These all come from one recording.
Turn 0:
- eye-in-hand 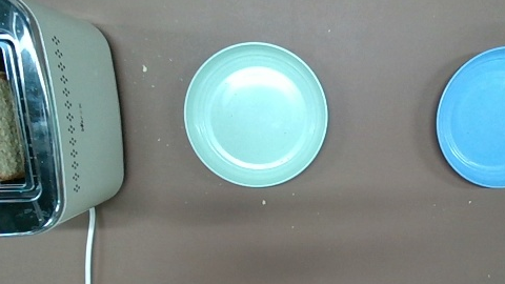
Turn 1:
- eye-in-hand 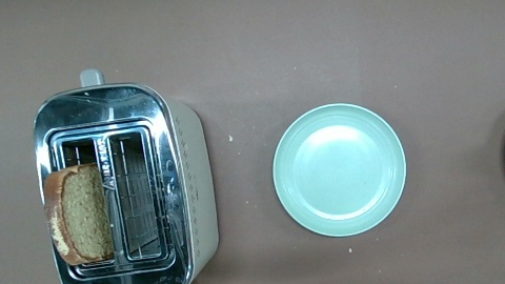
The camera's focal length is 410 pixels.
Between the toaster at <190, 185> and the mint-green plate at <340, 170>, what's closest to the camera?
The toaster
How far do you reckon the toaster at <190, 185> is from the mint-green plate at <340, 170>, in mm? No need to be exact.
Around 238 mm
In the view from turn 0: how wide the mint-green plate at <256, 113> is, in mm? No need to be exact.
Around 199 mm
